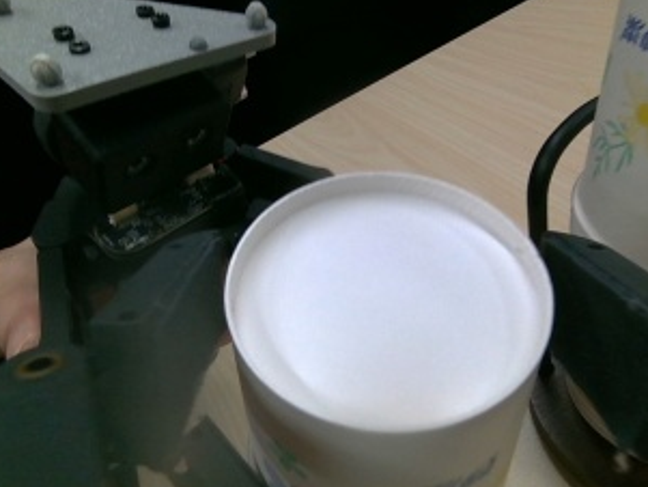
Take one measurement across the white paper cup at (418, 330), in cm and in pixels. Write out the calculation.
Real size ≈ 5.0 cm
Edge pixels: (231, 330), (550, 330)
Size in pixels = 550 - 231 = 319 px
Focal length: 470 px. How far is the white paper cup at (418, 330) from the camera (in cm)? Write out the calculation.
Depth = focal length · real size / size in pixels = 470 · 5.0 / 319 = 7.4 cm
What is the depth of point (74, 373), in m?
0.060
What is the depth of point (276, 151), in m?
0.466
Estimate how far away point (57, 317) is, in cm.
11.5
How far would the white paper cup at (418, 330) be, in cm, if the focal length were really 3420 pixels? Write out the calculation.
Depth = focal length · real size / size in pixels = 3420 · 5.0 / 319 = 53.6 cm
